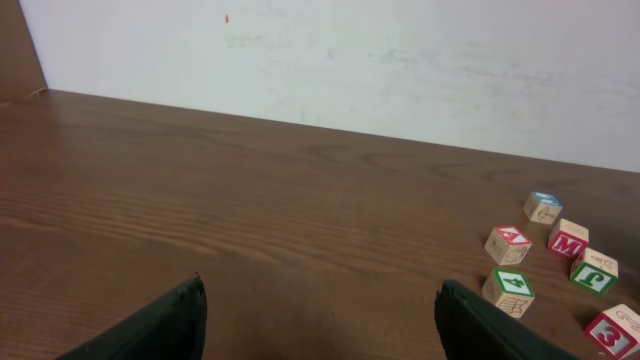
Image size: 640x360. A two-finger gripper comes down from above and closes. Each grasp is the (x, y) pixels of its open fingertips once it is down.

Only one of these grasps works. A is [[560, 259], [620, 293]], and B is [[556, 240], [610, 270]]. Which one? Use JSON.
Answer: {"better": "A", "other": "misses"}

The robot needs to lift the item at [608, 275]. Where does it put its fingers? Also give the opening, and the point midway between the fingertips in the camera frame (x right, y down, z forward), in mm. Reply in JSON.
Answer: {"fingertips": [[559, 262], [616, 289]], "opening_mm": 53, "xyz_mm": [286, 102, 347]}

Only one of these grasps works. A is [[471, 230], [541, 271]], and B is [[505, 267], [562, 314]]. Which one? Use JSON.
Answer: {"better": "A", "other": "misses"}

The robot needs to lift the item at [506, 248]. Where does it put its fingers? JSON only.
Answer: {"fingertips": [[489, 231], [523, 274]]}

